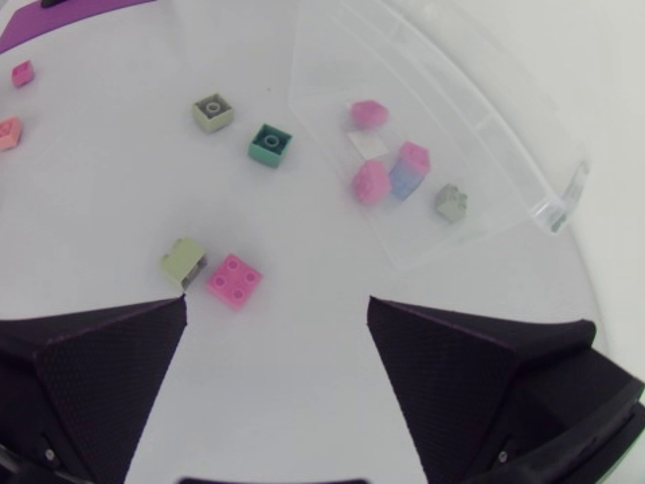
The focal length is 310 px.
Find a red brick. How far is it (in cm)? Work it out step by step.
Location: (233, 280)
Endpoints: (220, 299), (246, 264)
Apparent size = sqrt((246 - 220)**2 + (299 - 264)**2) = 44 px
True size ~ 3.3 cm
Depth = focal length * true size / apparent size = 310 * 3.3 / 44 = 23.2 cm
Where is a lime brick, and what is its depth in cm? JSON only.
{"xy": [183, 260], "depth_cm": 20.9}
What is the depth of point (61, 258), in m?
0.21
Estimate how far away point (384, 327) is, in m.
0.09
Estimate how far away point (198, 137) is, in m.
0.29
